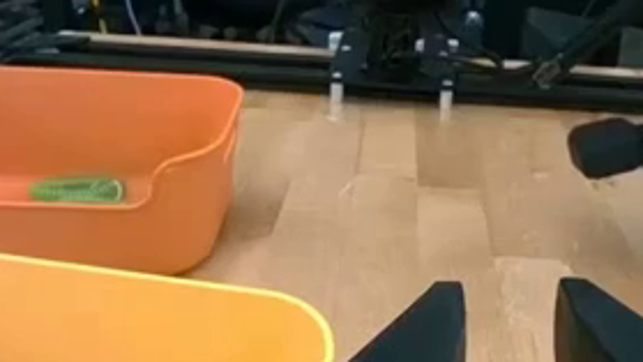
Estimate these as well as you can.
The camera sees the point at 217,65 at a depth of 78.8 cm.
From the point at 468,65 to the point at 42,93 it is 41.7 cm.
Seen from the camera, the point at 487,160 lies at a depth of 60.8 cm.
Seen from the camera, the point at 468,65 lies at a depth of 76.5 cm.
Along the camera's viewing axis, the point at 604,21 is 71.8 cm out.
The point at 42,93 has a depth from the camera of 52.3 cm.
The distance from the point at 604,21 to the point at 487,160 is 23.3 cm.
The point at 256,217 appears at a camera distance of 51.2 cm.
